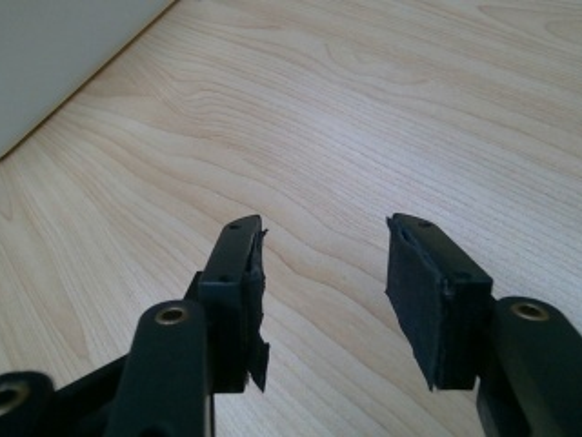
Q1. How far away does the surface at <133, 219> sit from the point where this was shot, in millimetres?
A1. Its depth is about 244 mm.

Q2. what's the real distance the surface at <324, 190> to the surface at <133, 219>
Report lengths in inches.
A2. roughly 4.8 in

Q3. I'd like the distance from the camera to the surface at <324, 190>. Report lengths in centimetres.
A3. Roughly 20.9 cm.

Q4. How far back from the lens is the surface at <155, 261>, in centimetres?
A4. Depth: 22.3 cm.

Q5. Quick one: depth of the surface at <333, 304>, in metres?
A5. It's 0.179 m away.

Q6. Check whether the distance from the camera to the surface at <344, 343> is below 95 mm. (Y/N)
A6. N

